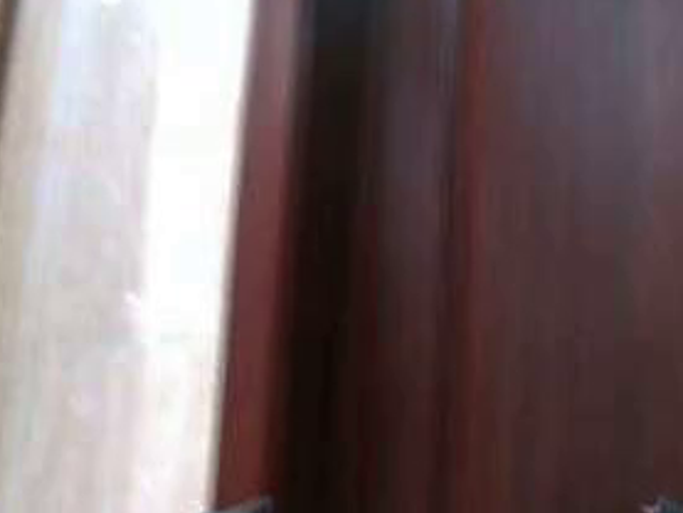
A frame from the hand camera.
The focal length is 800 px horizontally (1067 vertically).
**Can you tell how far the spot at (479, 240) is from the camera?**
That's 79.3 centimeters.

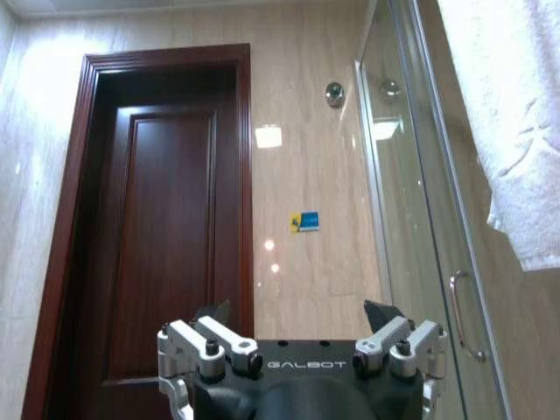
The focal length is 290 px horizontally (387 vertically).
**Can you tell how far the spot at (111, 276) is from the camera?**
That's 116.7 centimeters.

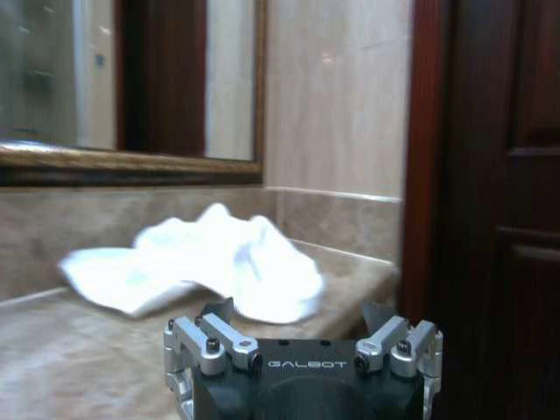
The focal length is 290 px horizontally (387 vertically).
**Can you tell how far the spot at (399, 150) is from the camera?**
That's 64.2 centimeters.

